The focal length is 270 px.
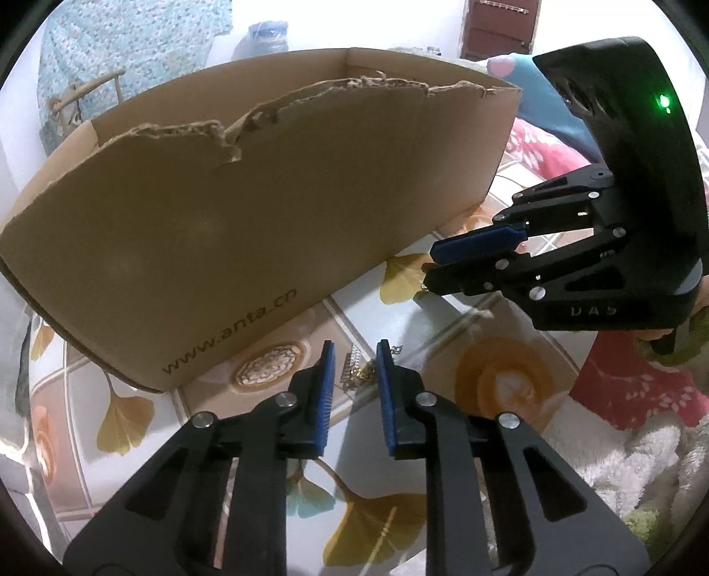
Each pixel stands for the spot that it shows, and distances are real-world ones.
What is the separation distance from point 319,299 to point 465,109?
0.424 feet

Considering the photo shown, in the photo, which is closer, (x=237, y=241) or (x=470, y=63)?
(x=237, y=241)

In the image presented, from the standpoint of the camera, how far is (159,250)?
6.2cm

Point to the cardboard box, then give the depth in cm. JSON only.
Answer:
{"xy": [266, 213], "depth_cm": 8.2}

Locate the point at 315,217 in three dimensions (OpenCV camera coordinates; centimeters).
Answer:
(-1.5, -2.4, 9.9)

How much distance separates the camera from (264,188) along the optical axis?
7.5 cm

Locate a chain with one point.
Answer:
[361, 369]

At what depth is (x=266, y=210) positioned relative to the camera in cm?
8.1

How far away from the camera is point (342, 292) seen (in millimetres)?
153

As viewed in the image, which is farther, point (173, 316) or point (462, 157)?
point (462, 157)

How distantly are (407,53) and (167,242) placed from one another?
26.9 cm

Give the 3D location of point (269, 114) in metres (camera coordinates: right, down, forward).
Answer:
(-0.023, -0.043, 0.058)

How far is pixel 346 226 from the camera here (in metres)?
0.117

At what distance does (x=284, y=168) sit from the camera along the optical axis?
0.244 ft

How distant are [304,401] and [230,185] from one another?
0.069 meters

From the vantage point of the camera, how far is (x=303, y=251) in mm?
109

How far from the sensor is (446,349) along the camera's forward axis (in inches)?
5.25

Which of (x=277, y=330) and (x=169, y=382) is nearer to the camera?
(x=169, y=382)

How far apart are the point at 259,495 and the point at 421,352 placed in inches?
4.12
